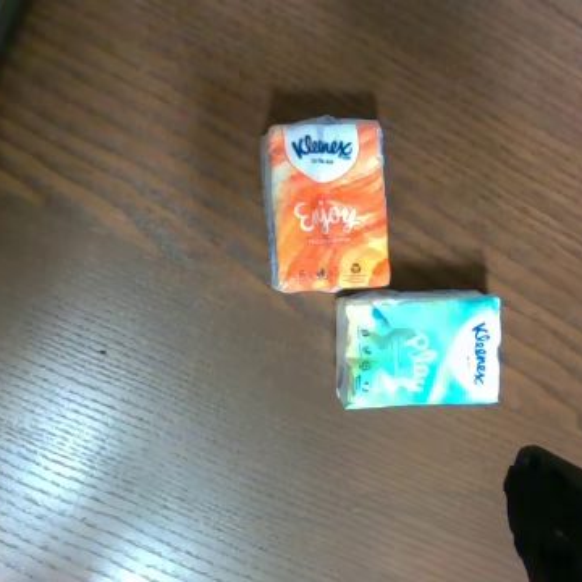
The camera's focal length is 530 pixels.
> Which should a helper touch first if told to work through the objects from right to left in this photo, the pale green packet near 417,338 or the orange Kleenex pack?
the pale green packet
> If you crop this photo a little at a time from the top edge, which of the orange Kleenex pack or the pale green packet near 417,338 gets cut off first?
the orange Kleenex pack
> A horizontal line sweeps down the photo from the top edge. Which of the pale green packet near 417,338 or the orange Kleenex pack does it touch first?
the orange Kleenex pack
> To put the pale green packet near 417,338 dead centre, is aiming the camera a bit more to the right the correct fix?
yes
